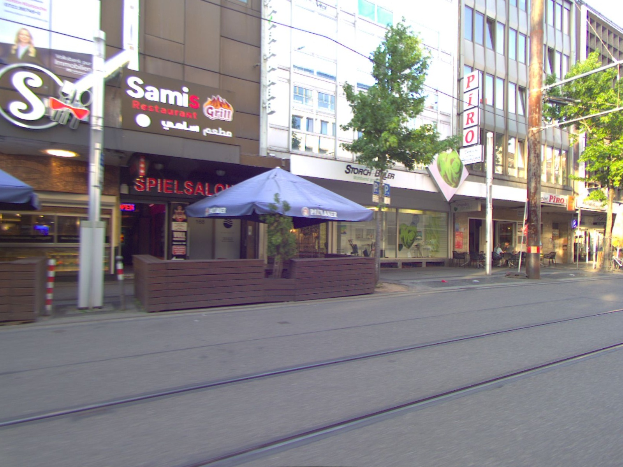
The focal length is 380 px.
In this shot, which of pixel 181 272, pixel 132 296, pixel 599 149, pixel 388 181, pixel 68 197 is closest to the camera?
pixel 181 272

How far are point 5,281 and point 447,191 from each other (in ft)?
47.1

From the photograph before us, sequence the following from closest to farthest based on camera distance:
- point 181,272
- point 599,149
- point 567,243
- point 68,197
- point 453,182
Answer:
point 181,272 → point 68,197 → point 453,182 → point 599,149 → point 567,243

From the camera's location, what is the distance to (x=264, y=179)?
32.7 ft

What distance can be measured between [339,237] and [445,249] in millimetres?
6803

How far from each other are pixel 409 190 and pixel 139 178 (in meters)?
10.8

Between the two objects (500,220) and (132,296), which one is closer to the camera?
(132,296)

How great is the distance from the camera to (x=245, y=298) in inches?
344

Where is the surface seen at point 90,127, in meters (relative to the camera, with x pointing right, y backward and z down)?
(-5.03, -8.84, -2.32)

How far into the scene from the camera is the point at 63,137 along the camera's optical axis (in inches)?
363

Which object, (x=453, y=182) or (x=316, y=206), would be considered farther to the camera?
(x=453, y=182)

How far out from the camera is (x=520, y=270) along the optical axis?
1753 centimetres

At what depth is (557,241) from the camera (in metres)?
26.2

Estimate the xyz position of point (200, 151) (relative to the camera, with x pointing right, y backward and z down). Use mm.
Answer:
(-3112, -10849, -2209)

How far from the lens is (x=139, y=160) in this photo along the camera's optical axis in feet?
34.1

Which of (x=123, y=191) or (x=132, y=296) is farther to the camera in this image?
(x=123, y=191)

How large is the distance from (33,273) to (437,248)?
17871 millimetres

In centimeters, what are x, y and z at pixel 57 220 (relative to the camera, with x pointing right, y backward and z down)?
(-743, -1137, -35)

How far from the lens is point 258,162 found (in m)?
11.8

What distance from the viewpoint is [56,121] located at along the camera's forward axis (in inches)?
361

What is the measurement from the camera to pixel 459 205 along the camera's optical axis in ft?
61.3

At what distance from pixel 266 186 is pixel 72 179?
5.80 m

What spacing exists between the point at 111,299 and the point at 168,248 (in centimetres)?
448
